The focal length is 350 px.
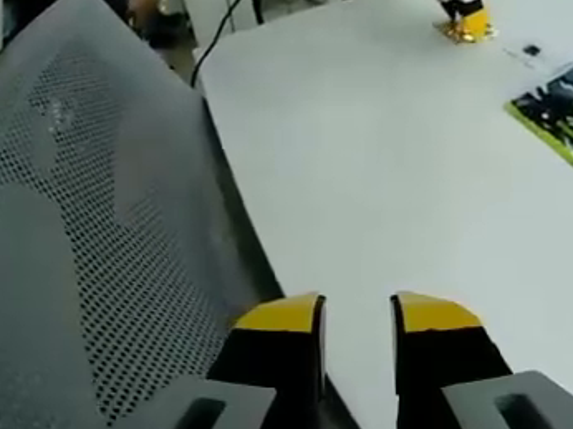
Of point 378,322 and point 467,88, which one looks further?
point 467,88

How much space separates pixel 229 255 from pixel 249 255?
1.4 centimetres

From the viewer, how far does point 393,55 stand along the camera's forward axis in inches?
13.13

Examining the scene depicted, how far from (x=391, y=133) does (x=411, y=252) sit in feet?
0.36

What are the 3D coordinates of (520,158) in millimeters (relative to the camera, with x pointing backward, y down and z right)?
(-228, -38, 182)

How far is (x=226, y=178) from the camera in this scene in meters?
0.29

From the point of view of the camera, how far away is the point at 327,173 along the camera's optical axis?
0.26 meters

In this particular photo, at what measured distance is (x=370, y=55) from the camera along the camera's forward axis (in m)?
0.34

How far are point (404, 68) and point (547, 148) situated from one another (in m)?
0.17

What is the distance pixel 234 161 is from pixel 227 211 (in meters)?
0.04

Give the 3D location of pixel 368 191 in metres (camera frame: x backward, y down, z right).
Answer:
(-0.243, -0.016, 0.058)

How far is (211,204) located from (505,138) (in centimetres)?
24.2

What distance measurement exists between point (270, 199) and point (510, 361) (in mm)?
193

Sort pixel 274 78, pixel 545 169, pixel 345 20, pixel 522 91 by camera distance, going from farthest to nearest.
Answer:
1. pixel 345 20
2. pixel 274 78
3. pixel 522 91
4. pixel 545 169

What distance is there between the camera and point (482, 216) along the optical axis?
211 mm

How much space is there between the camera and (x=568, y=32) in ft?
1.04

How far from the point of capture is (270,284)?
0.23 meters

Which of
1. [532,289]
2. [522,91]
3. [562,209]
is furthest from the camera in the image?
[522,91]

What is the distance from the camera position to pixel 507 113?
10.08 inches

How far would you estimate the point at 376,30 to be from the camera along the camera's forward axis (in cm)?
37.0

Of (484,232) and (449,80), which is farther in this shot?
(449,80)

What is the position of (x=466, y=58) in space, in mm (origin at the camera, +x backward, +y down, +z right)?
(-312, -164, 190)
